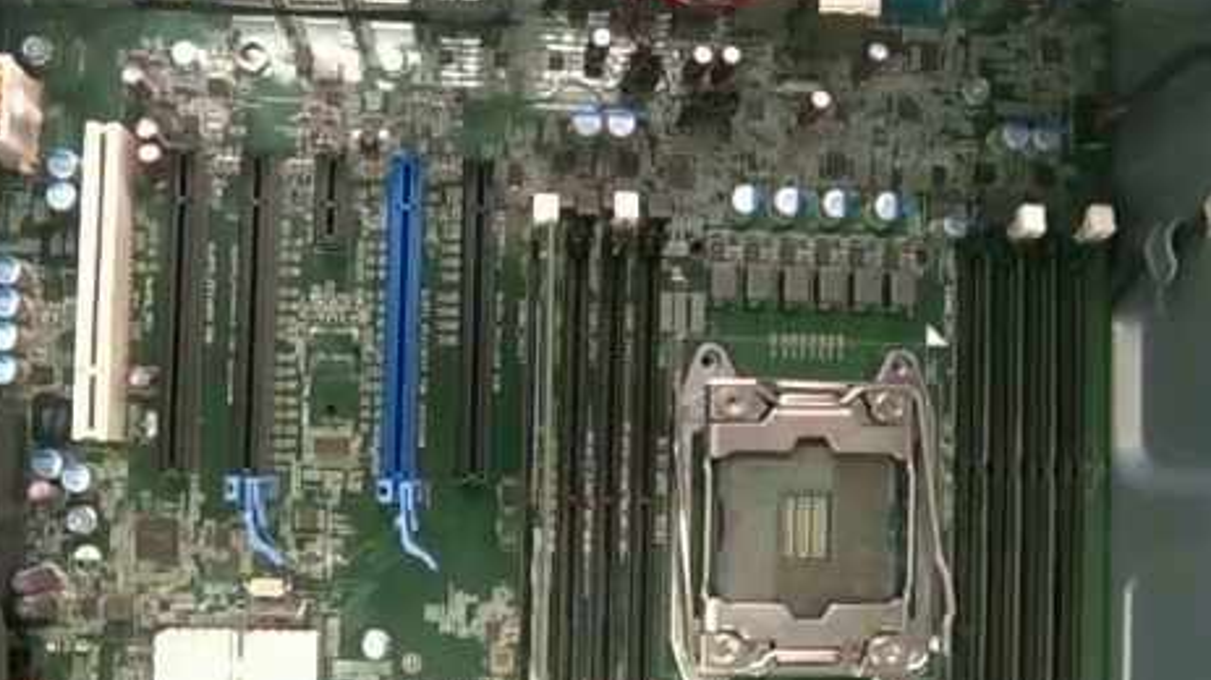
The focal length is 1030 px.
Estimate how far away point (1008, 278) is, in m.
0.30
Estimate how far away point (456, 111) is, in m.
0.29
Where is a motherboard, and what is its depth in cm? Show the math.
Position in the image: (558, 401)
Opposite edges: (31, 479), (1104, 485)
Span in the image = √((1104 − 31)² + (485 − 479)²) = 1073 px
Physical span ≈ 30.5 cm
Depth = focal length × physical span ÷ span in the image = 1030 × 30.5 ÷ 1073 = 29.3 cm
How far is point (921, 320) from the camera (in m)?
0.30
